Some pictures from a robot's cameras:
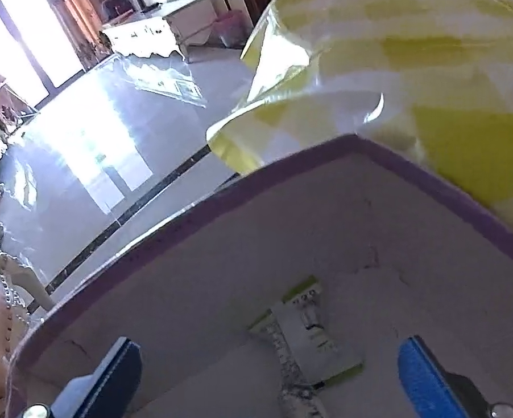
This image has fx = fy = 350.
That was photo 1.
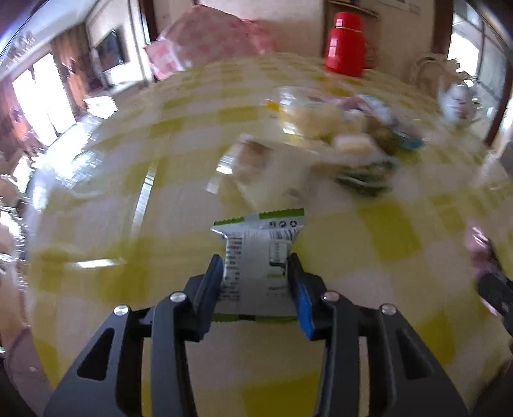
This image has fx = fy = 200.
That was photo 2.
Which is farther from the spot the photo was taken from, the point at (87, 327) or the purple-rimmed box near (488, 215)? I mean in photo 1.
The point at (87, 327)

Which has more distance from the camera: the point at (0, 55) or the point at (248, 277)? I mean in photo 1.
The point at (0, 55)

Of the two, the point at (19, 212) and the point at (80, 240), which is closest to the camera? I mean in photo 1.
The point at (80, 240)

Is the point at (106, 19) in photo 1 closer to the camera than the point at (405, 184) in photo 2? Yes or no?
No

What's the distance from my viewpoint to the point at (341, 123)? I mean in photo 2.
20.0 centimetres

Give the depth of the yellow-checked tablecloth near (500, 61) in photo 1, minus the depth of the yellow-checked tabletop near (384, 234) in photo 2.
3.4 centimetres

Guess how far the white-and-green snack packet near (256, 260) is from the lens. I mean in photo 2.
10.4 centimetres

